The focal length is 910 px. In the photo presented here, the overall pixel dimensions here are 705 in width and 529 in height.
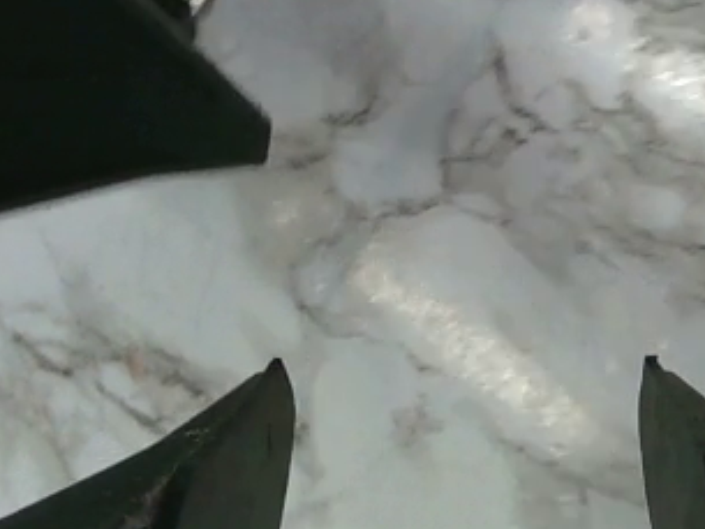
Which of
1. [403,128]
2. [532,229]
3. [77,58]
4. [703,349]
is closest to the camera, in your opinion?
[77,58]

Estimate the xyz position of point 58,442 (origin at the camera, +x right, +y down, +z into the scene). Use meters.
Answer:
(-0.102, 0.063, 0.339)

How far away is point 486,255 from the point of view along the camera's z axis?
258 mm

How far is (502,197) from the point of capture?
25.5 cm

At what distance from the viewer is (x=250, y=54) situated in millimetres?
298

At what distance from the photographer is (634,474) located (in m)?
0.236

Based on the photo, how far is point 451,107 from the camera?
0.863 feet

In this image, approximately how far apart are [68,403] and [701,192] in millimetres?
229

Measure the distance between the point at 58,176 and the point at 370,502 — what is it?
138mm

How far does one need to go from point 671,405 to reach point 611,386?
4.96 inches

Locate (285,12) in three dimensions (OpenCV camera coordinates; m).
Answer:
(-0.020, -0.079, 0.291)

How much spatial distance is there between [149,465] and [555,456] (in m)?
0.163

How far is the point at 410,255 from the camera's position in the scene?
27.0 cm

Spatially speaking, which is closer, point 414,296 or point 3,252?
point 414,296

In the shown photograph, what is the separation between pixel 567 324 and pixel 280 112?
11.3 centimetres

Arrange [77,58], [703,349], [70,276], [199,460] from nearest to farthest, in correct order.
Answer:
[199,460] → [77,58] → [703,349] → [70,276]

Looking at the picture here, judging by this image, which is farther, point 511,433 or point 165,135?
point 511,433

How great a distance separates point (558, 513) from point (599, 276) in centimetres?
6.8

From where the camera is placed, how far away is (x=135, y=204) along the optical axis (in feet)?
1.054

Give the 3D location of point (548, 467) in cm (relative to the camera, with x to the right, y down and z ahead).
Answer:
(5.5, 5.7, 24.9)

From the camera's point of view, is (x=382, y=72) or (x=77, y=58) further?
(x=382, y=72)

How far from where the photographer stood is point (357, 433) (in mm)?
279

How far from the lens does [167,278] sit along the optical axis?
314 mm
